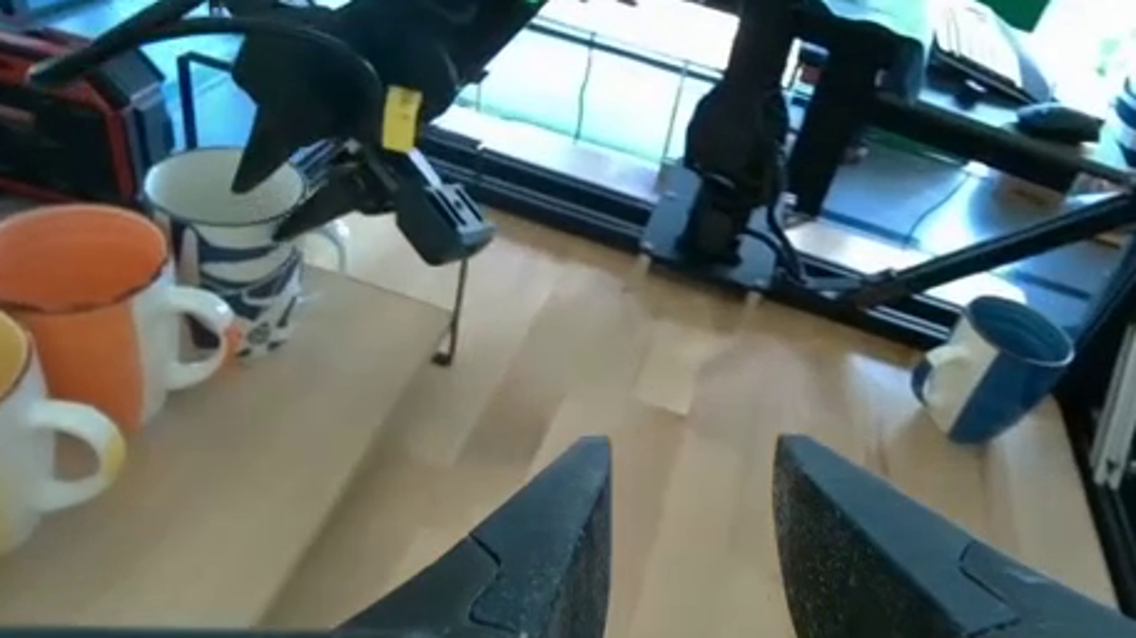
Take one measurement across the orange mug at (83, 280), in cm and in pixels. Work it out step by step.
True span ≈ 11.2 cm
Edge pixels: (29, 212), (172, 391)
Span in the image = √((172 − 29)² + (391 − 212)²) = 229 px
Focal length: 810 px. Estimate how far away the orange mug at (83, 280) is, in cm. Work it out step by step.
Depth = focal length × true span / span in the image = 810 × 11.2 / 229 = 39.6 cm
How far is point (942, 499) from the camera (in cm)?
61.1
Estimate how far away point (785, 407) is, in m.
0.651
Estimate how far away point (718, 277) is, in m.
0.742
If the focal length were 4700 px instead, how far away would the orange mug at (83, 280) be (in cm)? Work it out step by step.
Depth = focal length × true span / span in the image = 4700 × 11.2 / 229 = 229.9 cm
